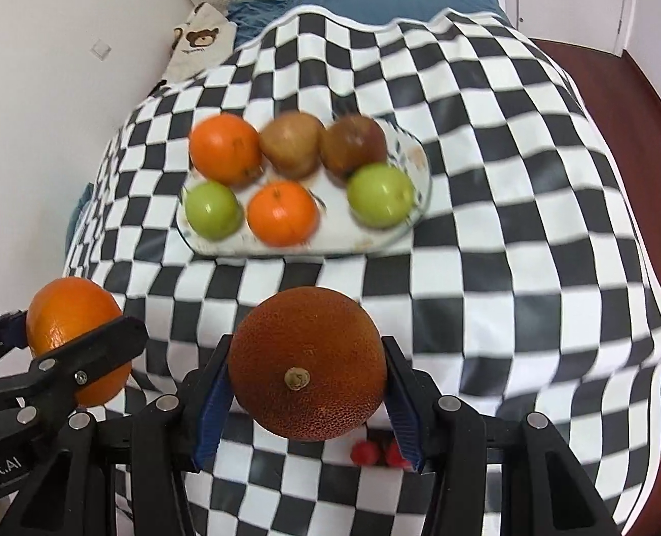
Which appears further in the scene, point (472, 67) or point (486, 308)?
point (472, 67)

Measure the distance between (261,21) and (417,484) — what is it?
1.62 m

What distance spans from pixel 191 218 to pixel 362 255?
6.70 inches

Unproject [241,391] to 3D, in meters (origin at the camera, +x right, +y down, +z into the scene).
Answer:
(-0.027, 0.039, 0.089)

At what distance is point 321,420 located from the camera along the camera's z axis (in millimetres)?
84

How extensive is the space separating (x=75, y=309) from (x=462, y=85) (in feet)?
1.18

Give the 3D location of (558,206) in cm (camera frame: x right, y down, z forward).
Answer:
(18.9, -4.9, 20.4)

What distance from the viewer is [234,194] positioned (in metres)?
0.33

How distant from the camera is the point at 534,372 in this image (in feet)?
0.60

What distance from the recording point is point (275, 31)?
33.6 cm

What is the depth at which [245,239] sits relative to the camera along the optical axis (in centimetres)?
30.2

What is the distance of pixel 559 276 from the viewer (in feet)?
0.61

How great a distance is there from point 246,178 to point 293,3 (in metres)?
1.40

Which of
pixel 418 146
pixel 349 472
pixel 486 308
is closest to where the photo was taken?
pixel 486 308

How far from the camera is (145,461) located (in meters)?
0.05

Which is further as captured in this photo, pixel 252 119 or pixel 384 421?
pixel 252 119

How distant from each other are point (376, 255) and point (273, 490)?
0.24 meters

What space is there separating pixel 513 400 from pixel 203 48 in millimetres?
1513

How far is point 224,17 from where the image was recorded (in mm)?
1111

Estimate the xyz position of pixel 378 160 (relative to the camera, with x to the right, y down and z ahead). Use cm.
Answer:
(4.3, -9.5, 26.3)

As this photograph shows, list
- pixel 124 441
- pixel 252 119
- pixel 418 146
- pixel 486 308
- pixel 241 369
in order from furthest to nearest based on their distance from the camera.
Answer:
1. pixel 252 119
2. pixel 418 146
3. pixel 486 308
4. pixel 241 369
5. pixel 124 441

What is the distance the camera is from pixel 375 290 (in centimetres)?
23.4

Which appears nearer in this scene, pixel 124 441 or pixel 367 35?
pixel 124 441
